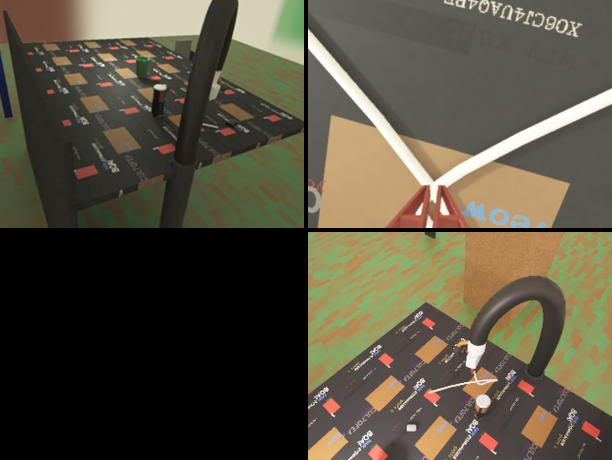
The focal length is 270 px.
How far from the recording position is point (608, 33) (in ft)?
0.431

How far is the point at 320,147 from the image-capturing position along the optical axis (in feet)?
0.574

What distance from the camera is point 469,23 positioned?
0.451 feet

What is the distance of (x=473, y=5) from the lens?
13.4cm

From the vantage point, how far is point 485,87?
148 mm

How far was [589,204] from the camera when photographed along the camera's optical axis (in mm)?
166

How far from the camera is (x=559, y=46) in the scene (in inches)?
5.37

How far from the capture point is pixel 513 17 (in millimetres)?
134

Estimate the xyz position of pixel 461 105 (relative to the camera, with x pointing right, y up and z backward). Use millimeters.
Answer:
(1, 5, -154)

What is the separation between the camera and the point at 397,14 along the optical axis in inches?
5.52
